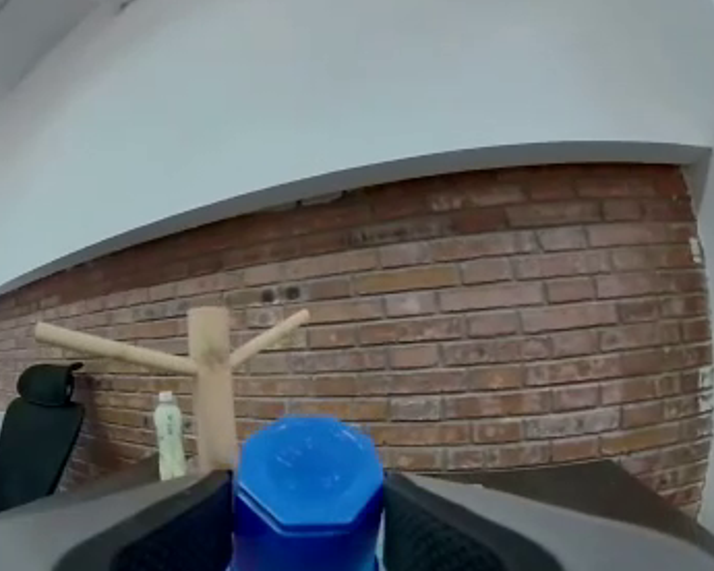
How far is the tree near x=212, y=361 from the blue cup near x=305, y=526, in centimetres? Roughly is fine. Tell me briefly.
Roughly 9 centimetres.
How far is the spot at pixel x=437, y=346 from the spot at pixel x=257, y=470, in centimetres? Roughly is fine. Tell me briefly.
Roughly 64 centimetres.
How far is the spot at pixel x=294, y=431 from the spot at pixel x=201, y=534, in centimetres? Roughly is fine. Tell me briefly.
Roughly 5 centimetres.
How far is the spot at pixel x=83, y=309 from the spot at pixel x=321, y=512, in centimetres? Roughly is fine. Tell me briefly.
Roughly 134 centimetres.
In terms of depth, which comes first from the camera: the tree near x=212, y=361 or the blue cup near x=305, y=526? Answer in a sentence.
The blue cup sits closer.
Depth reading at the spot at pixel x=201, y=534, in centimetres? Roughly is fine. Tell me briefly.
Estimated at 7 centimetres.
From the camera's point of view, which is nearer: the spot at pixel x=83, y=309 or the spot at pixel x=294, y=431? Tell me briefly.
The spot at pixel x=294, y=431, by the look of it.
